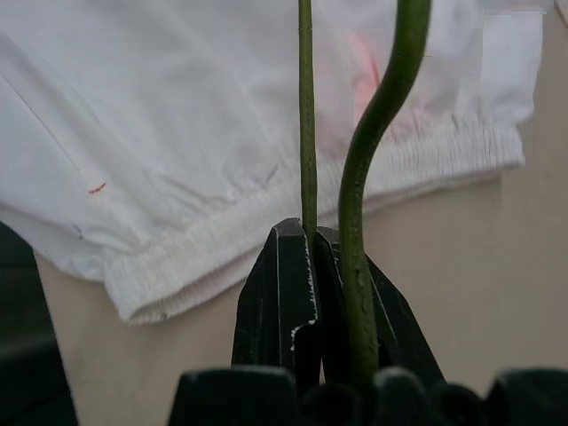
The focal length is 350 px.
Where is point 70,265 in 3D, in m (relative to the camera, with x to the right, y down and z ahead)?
(-0.115, 0.030, 0.190)

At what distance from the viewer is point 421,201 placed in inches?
9.52

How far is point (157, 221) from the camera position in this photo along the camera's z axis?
0.637ft

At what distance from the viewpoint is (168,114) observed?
216 millimetres

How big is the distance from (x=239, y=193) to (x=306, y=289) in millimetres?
150

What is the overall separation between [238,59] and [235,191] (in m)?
0.093

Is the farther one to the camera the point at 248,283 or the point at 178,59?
the point at 178,59

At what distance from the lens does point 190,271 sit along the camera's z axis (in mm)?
187

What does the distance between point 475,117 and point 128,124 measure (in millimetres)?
234

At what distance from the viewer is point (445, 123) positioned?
0.243m

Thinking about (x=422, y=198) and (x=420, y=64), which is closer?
(x=420, y=64)

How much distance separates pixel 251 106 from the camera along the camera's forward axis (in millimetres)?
225

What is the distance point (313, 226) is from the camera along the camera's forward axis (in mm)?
86

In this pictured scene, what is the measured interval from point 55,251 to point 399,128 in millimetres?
224

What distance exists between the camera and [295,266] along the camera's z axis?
0.219ft

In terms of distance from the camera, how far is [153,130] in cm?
21.1

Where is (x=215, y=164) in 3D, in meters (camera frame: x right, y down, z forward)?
(-0.039, -0.028, 0.211)

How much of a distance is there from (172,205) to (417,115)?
0.173 meters

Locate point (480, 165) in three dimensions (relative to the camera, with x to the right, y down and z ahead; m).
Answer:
(0.139, -0.032, 0.241)

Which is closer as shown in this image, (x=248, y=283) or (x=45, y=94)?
(x=248, y=283)

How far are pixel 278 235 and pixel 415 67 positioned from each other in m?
0.041
